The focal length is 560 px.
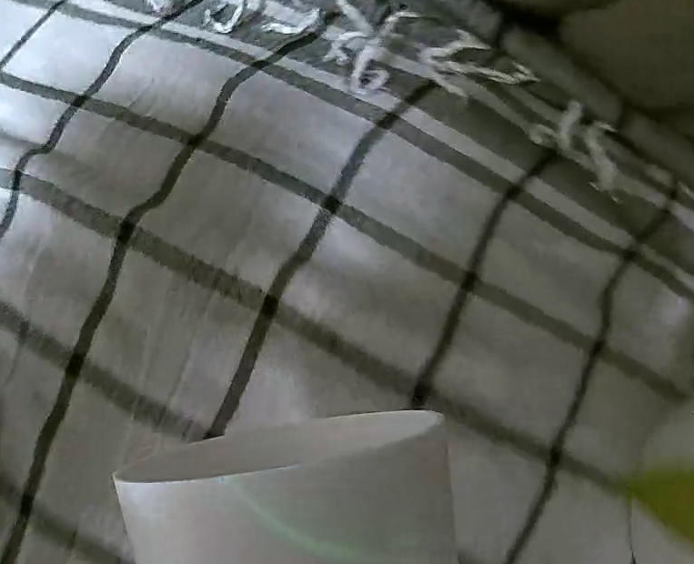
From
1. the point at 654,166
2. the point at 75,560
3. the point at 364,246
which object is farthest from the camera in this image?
the point at 654,166

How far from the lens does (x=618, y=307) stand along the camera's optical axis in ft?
0.758

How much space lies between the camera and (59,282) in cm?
19.2

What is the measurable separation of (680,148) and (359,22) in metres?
0.150

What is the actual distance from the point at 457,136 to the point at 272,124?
0.079 meters

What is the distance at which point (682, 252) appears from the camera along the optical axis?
238 millimetres

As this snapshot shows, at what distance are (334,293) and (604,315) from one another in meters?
0.119

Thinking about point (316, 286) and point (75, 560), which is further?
point (316, 286)

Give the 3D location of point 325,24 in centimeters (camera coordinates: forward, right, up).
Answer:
(24.8, -0.8, 12.5)

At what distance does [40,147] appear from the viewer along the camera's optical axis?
0.696 ft

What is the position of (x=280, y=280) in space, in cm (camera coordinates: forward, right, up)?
(20.6, -2.4, 0.1)

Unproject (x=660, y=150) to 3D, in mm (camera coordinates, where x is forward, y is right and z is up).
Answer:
(223, 140, 69)

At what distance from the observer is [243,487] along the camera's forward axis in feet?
0.248

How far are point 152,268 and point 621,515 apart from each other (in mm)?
211

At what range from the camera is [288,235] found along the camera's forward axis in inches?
8.41

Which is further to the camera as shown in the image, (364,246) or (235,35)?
(235,35)

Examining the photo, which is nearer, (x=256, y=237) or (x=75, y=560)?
(x=75, y=560)

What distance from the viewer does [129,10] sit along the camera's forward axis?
0.248 meters

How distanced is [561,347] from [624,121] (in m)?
0.107

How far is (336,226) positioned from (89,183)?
100 millimetres

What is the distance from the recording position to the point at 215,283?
202 millimetres

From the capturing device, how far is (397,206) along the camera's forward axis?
0.746ft

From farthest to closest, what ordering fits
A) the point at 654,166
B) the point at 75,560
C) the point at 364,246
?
the point at 654,166 > the point at 364,246 > the point at 75,560
